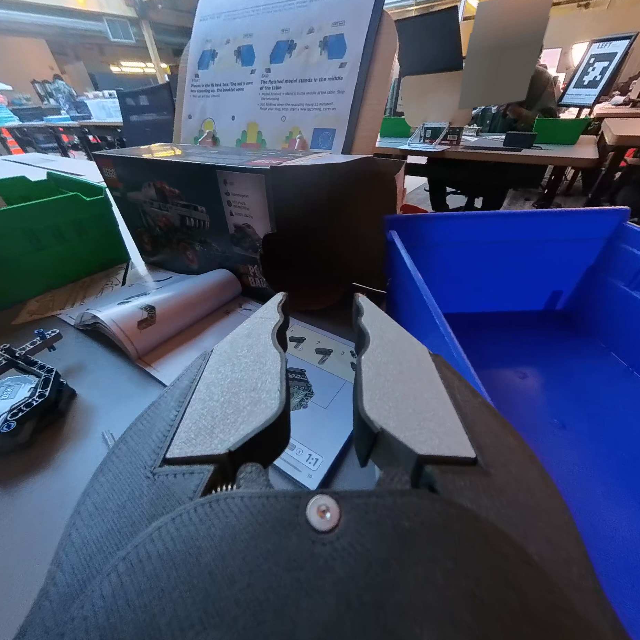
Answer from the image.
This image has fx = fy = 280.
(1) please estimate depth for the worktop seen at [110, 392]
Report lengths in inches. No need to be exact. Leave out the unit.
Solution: 9
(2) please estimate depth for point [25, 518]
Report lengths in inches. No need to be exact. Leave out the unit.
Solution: 6
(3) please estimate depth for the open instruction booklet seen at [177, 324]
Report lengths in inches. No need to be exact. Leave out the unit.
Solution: 11
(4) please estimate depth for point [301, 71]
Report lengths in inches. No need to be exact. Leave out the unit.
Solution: 14
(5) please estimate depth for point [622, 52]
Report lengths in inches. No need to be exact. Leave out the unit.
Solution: 57
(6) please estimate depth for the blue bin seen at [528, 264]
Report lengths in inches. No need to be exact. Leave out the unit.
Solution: 10
